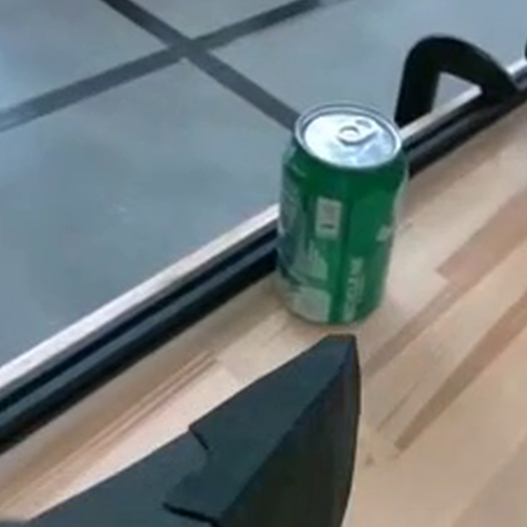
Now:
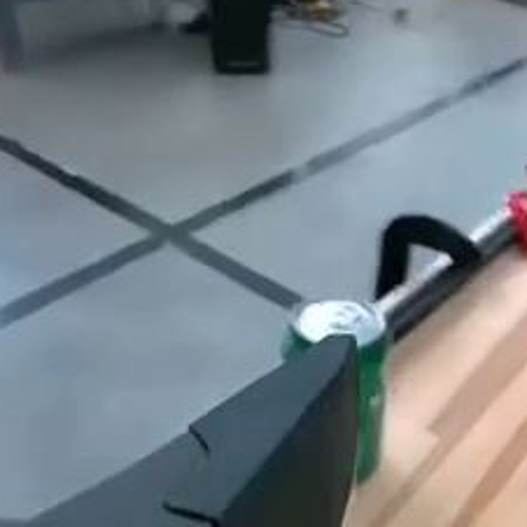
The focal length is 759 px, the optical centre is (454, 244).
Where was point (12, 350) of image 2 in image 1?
[22, 152]
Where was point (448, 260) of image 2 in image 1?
[479, 92]
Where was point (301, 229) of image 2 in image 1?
[324, 58]
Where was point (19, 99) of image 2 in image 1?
out of view
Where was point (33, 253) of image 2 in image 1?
[46, 54]
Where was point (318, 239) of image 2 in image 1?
[341, 70]
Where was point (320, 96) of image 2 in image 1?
out of view
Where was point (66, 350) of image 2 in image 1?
[76, 158]
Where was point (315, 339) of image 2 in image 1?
[321, 154]
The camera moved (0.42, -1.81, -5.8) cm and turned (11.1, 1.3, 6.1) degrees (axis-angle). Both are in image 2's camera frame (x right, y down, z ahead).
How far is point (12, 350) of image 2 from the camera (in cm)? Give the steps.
In image 1: (22, 152)
Lens distortion: small
Corrected for the turn = (22, 152) rotated by (-11.1, -1.3, -6.1) degrees = (-1, 347)
Disparity in x = -1 − 12 = -13 px
Pixels from centre = -1 − 454 = -455 px
Depth = (focal length × move right − pixels from centre × move ahead) / disparity = (759 × 0.42 − (-455) × (-5.8)) / (-13) = (318.78 − 2639) / (-13) = -2320.22 / (-13) = 178.5 cm
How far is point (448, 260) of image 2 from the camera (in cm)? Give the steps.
In image 1: (479, 92)
Lens distortion: small
Corrected for the turn = (479, 92) rotated by (-11.1, -1.3, -6.1) degrees = (453, 240)
Disparity in y = 240 − 260 = -20 px
Pixels from centre = 240 − 244 = -4 px
Depth = (focal length × move down − pixels from centre × move ahead) / disparity = (759 × (-1.81) − (-4) × (-5.8)) / (-20) = (-1373.79 − 23.2) / (-20) = -1396.99 / (-20) = 69.8 cm
